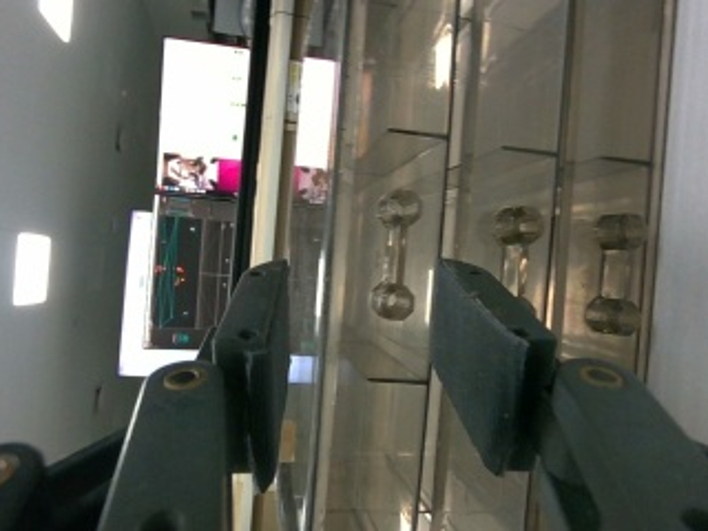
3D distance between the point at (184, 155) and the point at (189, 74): 0.282 metres
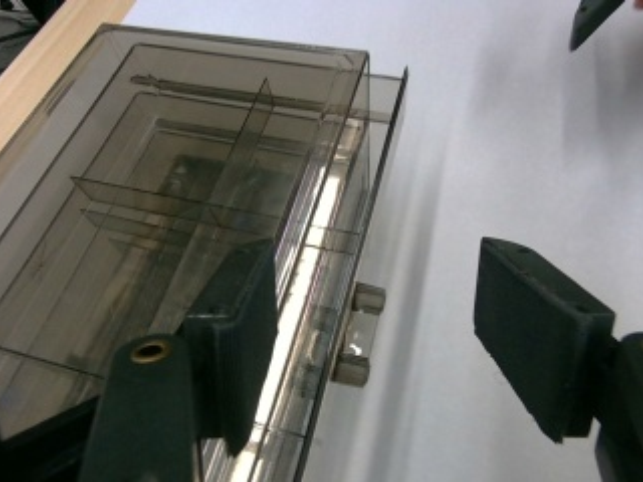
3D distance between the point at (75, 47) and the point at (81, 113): 0.260 metres
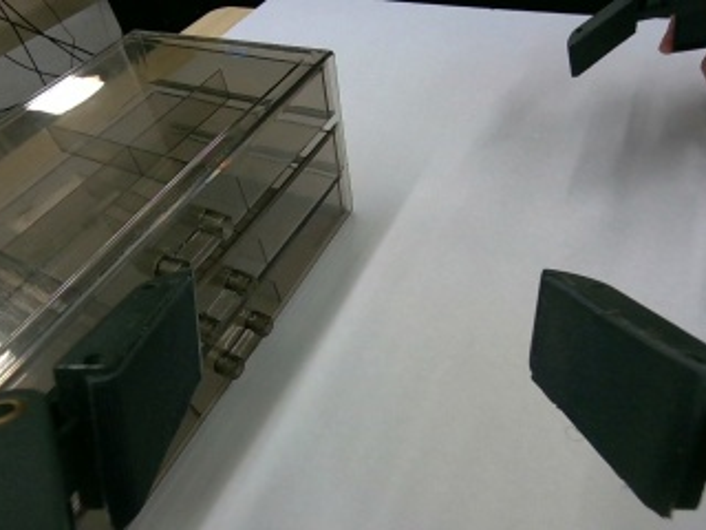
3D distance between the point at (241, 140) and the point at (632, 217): 0.225 metres
